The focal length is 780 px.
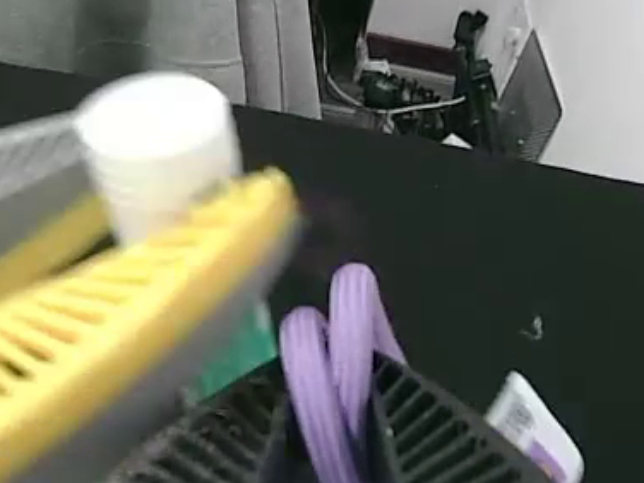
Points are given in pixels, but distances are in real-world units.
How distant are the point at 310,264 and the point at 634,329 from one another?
215mm

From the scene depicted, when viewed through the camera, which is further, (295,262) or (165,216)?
(295,262)

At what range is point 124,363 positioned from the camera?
0.302 feet

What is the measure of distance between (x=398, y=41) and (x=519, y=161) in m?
1.327

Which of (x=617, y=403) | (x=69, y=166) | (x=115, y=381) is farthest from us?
(x=617, y=403)

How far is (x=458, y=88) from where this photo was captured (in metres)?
1.732

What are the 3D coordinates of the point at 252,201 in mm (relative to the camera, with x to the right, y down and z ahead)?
(-9, -5, 102)

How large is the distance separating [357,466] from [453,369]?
1.120ft

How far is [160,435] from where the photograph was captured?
0.360 ft

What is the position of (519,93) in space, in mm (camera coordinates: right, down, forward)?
(385, -289, 1476)

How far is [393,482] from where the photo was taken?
0.327 ft

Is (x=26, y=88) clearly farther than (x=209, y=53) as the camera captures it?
No

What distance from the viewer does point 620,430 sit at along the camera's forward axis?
17.18 inches

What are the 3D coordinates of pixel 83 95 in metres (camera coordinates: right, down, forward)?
(-0.171, -0.106, 0.572)

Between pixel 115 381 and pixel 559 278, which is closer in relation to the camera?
pixel 115 381

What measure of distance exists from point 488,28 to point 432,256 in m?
1.336

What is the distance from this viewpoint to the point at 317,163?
557 mm

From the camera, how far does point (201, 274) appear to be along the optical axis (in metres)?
0.096

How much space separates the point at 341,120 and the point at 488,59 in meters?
0.356

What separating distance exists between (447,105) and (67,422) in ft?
5.421

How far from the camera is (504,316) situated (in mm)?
484

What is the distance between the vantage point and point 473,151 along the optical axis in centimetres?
59.5

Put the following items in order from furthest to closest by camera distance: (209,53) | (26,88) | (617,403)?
1. (209,53)
2. (26,88)
3. (617,403)
